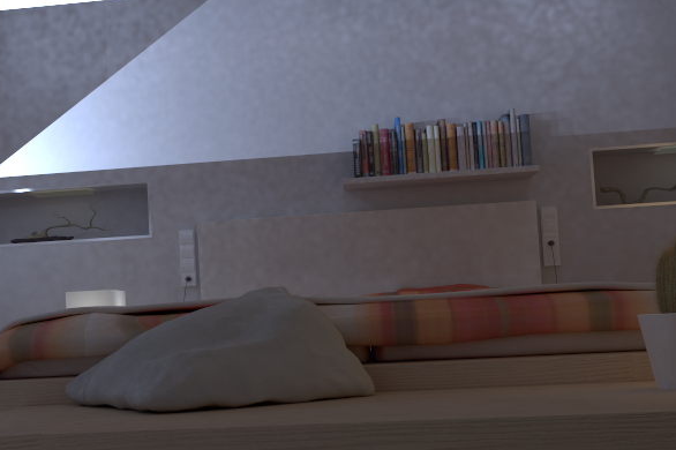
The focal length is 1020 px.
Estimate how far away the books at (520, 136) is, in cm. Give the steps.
Endpoints: (512, 110), (517, 164)
Physical size ≈ 26.1 cm
Apparent size = √((517 − 512)² + (164 − 110)²) = 54 px
Distance = focal length × physical size ÷ apparent size = 1020 × 26.1 ÷ 54 = 493.0 cm
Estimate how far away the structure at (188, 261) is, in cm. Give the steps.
Endpoints: (186, 229), (188, 287)
Physical size ≈ 29.5 cm
Apparent size = √((188 − 186)² + (287 − 229)²) = 58 px
Distance = focal length × physical size ÷ apparent size = 1020 × 29.5 ÷ 58 = 518.8 cm
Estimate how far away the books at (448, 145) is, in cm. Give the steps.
Endpoints: (443, 120), (451, 170)
Physical size ≈ 24.6 cm
Apparent size = √((451 − 443)² + (170 − 120)²) = 51 px
Distance = focal length × physical size ÷ apparent size = 1020 × 24.6 ÷ 51 = 492.0 cm
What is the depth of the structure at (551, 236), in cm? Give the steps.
Endpoints: (548, 206), (552, 266)
Physical size ≈ 29.5 cm
Apparent size = √((552 − 548)² + (266 − 206)²) = 60 px
Distance = focal length × physical size ÷ apparent size = 1020 × 29.5 ÷ 60 = 501.5 cm
